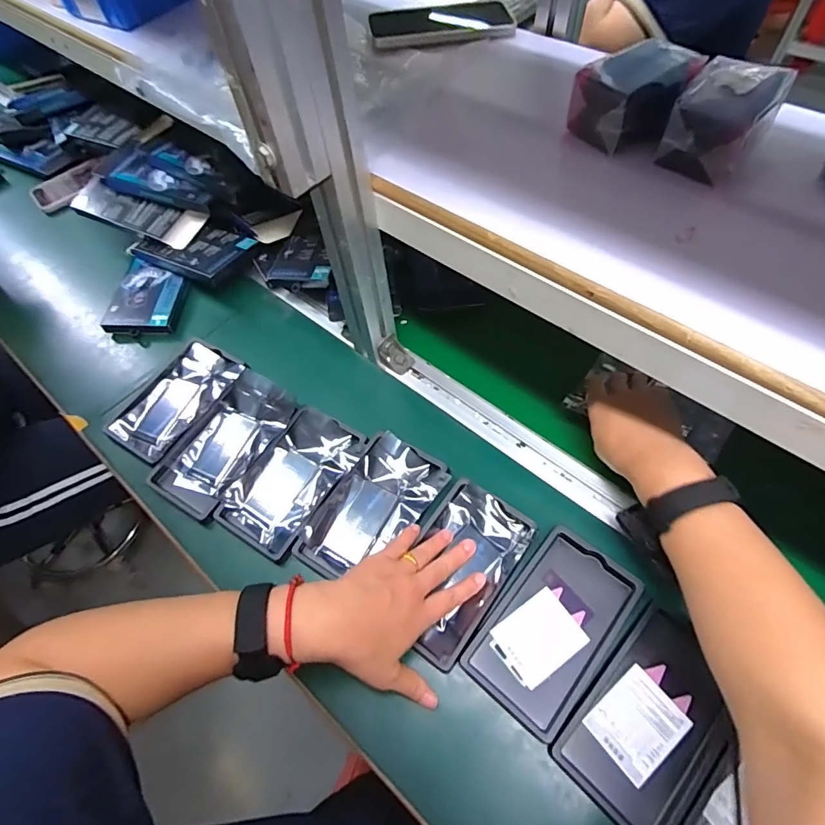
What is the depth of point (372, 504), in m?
0.48
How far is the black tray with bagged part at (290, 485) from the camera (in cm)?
51.8
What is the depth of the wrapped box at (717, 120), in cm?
38.8
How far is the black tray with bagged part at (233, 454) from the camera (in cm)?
55.1
